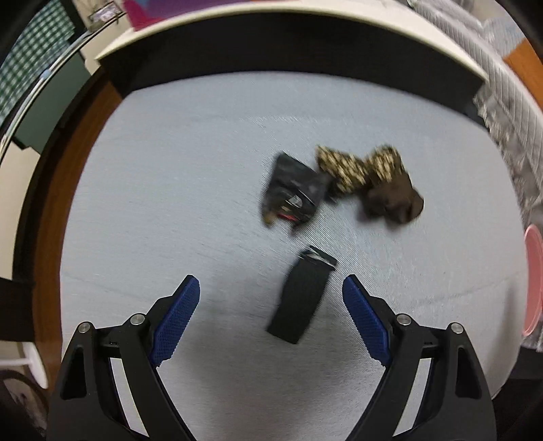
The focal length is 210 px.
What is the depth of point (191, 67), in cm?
20.9
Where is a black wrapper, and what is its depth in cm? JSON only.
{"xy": [300, 299], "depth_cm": 12.0}
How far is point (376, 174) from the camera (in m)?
0.136
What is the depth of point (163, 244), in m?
0.164
